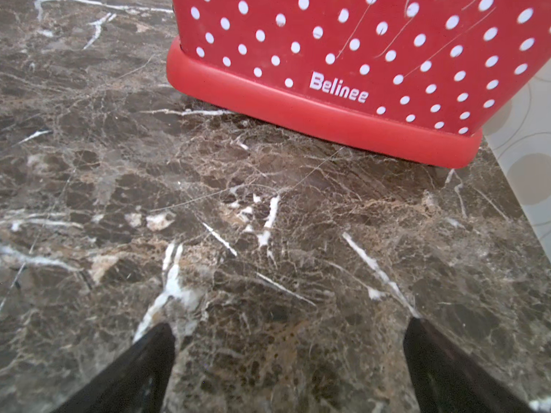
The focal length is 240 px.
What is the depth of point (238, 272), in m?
0.15
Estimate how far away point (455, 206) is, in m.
0.21
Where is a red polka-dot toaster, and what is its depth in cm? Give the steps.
Pixel: (383, 66)
Opposite edges: (167, 73), (535, 73)
Size in the image = 535 - 167 = 368 px
Physical size ≈ 25.9 cm
Distance from the camera = focal length * physical size / size in the image = 240 * 25.9 / 368 = 16.9 cm
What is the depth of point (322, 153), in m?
0.21
